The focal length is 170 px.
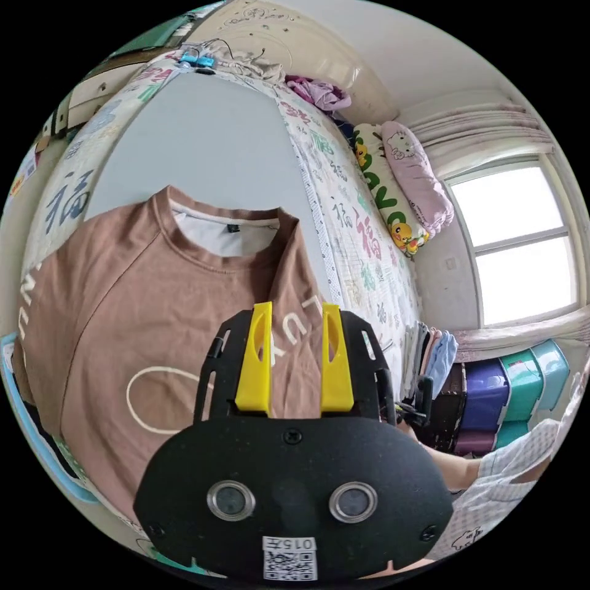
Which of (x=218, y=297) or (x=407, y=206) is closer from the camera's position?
(x=218, y=297)

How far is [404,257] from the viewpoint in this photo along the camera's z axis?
928 millimetres

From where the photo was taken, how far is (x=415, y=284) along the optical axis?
1054mm

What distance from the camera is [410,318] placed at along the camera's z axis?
76.8cm

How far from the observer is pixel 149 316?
0.13 metres

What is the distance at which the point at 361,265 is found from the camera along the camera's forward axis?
1.483 ft

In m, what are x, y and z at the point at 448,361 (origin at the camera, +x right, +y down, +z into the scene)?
(0.647, 0.263, 0.544)

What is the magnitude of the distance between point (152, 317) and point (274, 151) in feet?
1.33

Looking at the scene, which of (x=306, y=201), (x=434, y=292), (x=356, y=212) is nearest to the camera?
(x=306, y=201)

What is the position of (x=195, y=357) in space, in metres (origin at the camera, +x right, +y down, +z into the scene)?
(-0.108, 0.060, 0.155)

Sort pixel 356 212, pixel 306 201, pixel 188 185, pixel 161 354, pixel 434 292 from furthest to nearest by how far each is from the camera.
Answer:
1. pixel 434 292
2. pixel 356 212
3. pixel 306 201
4. pixel 188 185
5. pixel 161 354

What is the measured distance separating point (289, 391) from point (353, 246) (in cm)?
38.8

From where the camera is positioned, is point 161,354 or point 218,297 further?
point 218,297

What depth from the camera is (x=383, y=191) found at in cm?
69.9

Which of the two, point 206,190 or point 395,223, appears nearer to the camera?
point 206,190

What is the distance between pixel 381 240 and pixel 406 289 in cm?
33.1

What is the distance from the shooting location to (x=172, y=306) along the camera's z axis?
147 millimetres

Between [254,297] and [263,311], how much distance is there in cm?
11.0

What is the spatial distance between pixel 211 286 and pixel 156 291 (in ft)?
0.20

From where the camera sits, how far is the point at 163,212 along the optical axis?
140 millimetres

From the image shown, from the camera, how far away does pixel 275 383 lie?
208 mm

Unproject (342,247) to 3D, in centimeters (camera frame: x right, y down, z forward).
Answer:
(10.6, -12.7, 39.7)

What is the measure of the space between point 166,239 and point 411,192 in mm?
969
